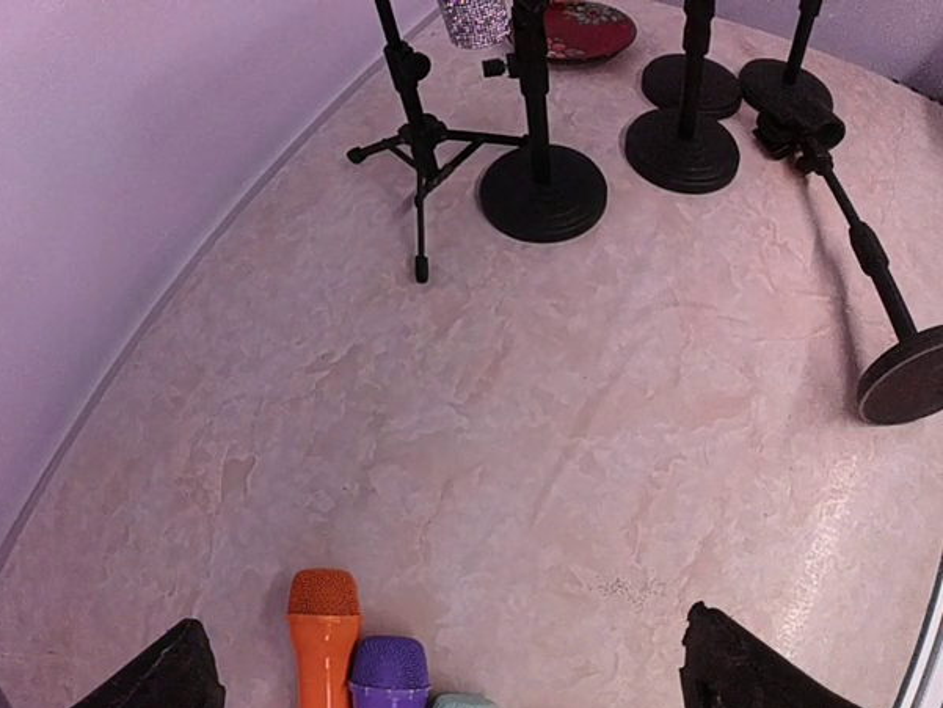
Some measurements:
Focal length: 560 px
Which way should I jog the tool to line it up with the microphone seen at <389, 678>, left or right? Reply in plain English. -> For the microphone seen at <389, 678>, it's left.
Which way should I jog the tool to line it up with the stand seen at <425, 132>, left or right? Reply in plain English. -> For the stand seen at <425, 132>, it's left.
The stand seen at <425, 132> - up or down from the gripper's centerline in the wrist image? Reply in plain English. -> Up, toward the stand seen at <425, 132>.
Given the gripper's current pointing direction, how far ahead of the fingertips is the microphone seen at <389, 678>? Give it in meters. Reply in plain English. -> Estimated 0.116 m.
Relative to the claw's center line in the wrist camera, how far up or down is the microphone seen at <389, 678>? Give it in meters. Reply in plain English. -> I'd say 0.189 m down.
